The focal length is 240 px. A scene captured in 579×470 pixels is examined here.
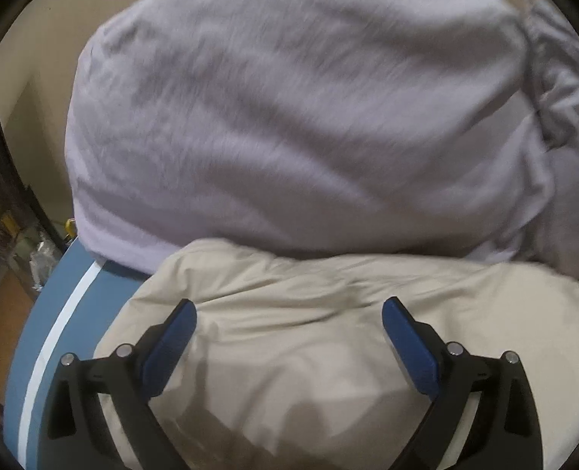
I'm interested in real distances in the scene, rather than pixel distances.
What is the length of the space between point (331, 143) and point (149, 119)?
11.7 centimetres

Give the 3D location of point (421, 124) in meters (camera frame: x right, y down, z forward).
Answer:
(0.067, -0.057, 0.096)

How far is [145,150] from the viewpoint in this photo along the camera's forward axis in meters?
0.131

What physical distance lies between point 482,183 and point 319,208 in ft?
0.369

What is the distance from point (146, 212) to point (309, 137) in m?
0.139

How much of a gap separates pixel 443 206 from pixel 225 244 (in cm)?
14.7

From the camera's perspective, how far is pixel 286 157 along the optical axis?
11.8cm

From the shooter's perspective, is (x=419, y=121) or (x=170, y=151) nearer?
(x=419, y=121)

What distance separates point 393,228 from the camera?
13.7 centimetres

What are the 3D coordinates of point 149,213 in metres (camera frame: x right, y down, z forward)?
(-0.112, -0.017, 0.164)

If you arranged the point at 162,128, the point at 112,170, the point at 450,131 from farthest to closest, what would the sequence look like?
the point at 112,170 → the point at 162,128 → the point at 450,131

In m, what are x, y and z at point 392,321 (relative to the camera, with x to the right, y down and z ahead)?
(0.049, 0.041, 0.098)

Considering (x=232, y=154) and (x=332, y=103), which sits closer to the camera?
(x=332, y=103)

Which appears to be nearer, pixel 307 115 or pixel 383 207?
pixel 307 115

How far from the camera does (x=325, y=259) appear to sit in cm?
16.0

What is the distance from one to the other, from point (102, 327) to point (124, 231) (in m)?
0.103

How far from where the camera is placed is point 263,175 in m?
0.126

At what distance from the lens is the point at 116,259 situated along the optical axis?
7.47 inches

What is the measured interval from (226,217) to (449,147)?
143 millimetres

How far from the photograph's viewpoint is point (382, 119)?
0.325 feet

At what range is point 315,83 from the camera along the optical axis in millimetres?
98

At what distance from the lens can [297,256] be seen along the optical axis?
166 millimetres

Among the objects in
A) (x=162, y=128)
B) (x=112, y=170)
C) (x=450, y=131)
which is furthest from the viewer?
(x=112, y=170)
